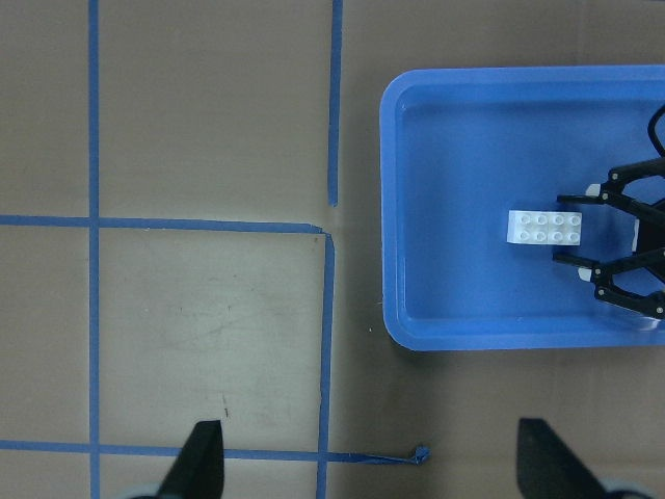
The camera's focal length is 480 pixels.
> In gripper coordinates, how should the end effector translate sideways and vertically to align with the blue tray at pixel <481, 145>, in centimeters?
Right: 13.1 cm / up: 12.7 cm
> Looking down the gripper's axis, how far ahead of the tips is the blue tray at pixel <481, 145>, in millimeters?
340 mm
